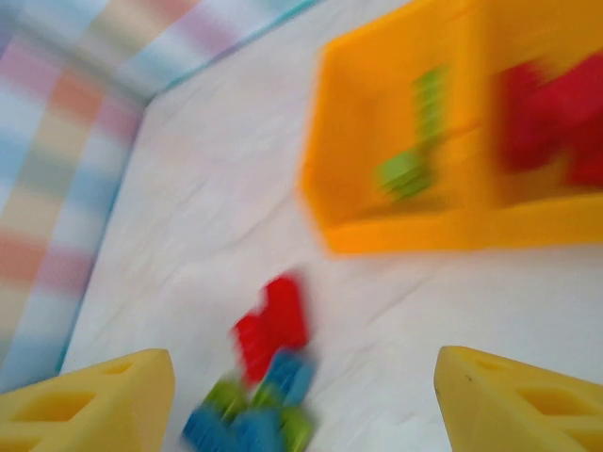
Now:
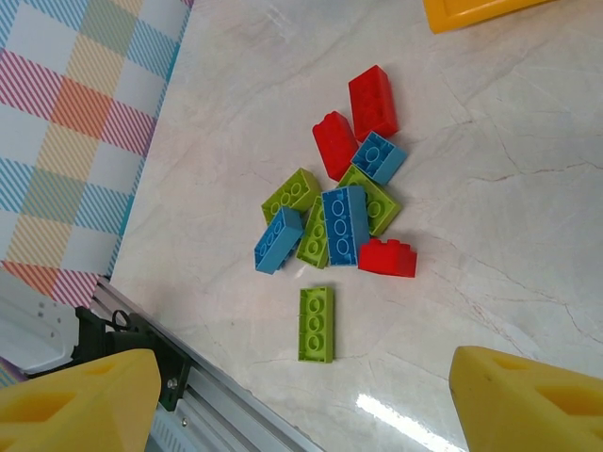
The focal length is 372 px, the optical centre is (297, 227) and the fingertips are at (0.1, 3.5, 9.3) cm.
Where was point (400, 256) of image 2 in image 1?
out of view
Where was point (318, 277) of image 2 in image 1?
out of view
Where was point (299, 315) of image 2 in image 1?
out of view
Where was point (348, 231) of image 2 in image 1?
out of view
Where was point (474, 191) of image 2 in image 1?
[380, 428]
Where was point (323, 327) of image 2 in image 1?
out of view
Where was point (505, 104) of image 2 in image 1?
[399, 335]
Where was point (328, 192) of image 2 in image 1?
[239, 421]
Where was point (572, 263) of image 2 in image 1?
out of view
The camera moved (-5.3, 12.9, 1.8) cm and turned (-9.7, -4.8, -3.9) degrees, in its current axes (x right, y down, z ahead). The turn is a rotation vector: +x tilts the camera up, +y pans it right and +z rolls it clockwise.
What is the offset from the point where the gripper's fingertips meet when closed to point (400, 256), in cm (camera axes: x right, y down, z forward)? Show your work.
Match in image 1: out of view, so can't triangulate
Depth by eye ~ 26.4 cm
Right of the camera = (x - centre x) * depth / focal length = (400 - 297) * 26.4 / 372 = 7.3 cm
Down from the camera = (y - centre y) * depth / focal length = (256 - 227) * 26.4 / 372 = 2.1 cm
From the fingertips = (right, down, depth) - fingertips = (7.3, 2.1, 26.4) - (0.1, 3.5, 9.3) = (7.2, -1.4, 17.1) cm
Between the fingers? no
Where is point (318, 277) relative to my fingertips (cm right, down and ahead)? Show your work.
Match in image 1: out of view, so can't triangulate
Depth by eye ~ 34.7 cm
Right of the camera = (x - centre x) * depth / focal length = (318 - 297) * 34.7 / 372 = 2.0 cm
Down from the camera = (y - centre y) * depth / focal length = (277 - 227) * 34.7 / 372 = 4.7 cm
From the fingertips = (right, down, depth) - fingertips = (2.0, 4.7, 34.7) - (0.1, 3.5, 9.3) = (1.9, 1.2, 25.4) cm
Between the fingers? no
